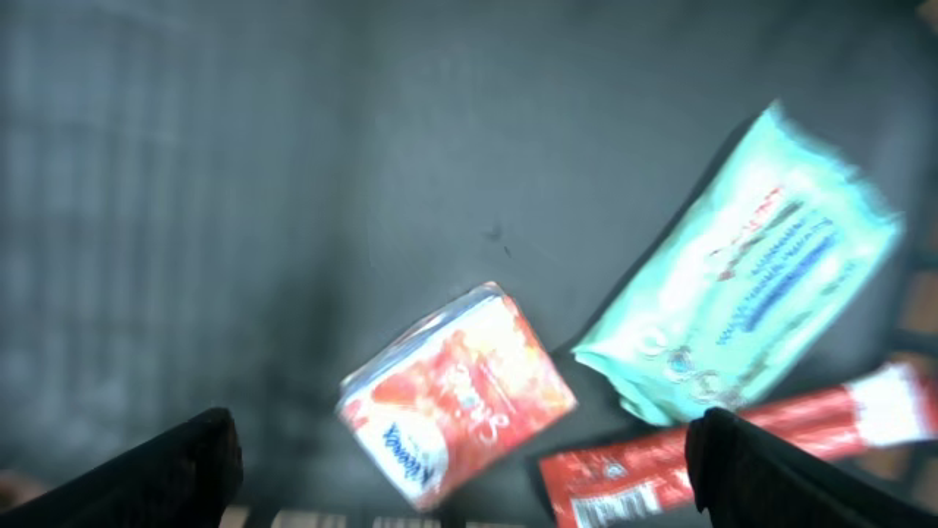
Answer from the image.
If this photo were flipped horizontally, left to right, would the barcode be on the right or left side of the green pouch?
Right
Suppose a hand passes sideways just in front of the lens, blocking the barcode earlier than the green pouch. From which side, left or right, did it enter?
Left
